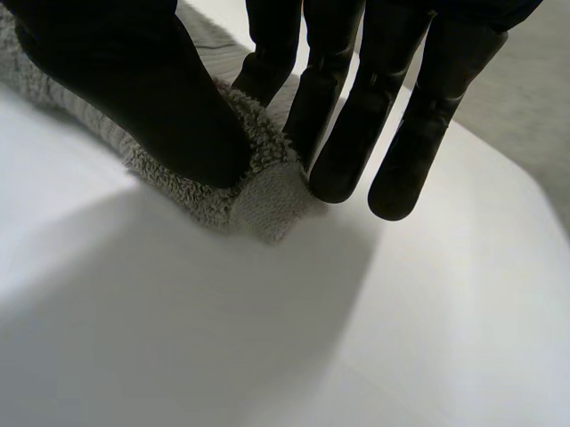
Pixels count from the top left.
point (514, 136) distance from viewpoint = 537 millimetres
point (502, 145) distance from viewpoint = 549 millimetres
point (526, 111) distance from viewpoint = 517 millimetres
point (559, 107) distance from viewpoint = 499 millimetres
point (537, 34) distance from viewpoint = 475 millimetres
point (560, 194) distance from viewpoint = 545 millimetres
